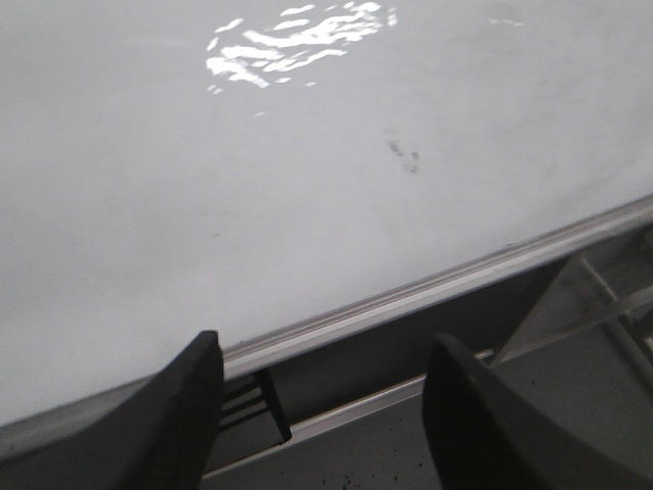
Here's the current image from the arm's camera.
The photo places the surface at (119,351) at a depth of 11 inches.
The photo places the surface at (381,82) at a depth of 10 inches.
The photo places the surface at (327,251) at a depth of 11 inches.
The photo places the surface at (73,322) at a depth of 10 inches.
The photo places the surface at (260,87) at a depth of 10 inches.
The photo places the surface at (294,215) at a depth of 11 inches.
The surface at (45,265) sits 9 inches from the camera.
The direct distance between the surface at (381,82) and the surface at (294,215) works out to 3 inches.
